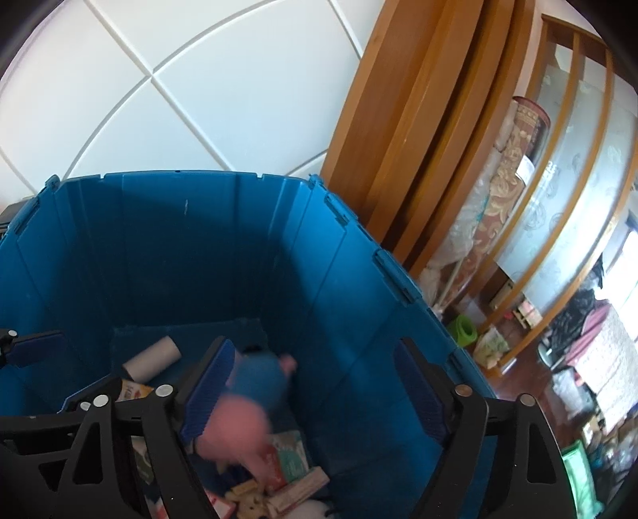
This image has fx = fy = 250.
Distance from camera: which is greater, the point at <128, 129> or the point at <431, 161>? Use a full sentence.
Comparing the point at <431, 161> and the point at <128, 129>, the more distant object is the point at <431, 161>.
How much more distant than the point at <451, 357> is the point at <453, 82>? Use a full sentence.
Taking the point at <451, 357> as the reference, the point at <453, 82> is farther away by 21.3 cm.
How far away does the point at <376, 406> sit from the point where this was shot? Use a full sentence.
Measured from the camera, the point at <376, 406> is 21.4 cm away.
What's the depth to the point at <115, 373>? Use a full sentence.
Measured from the camera, the point at <115, 373> is 29.0 cm away.
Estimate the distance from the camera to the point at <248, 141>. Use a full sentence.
The z-distance from the camera to the point at <248, 141> is 49.2 cm.
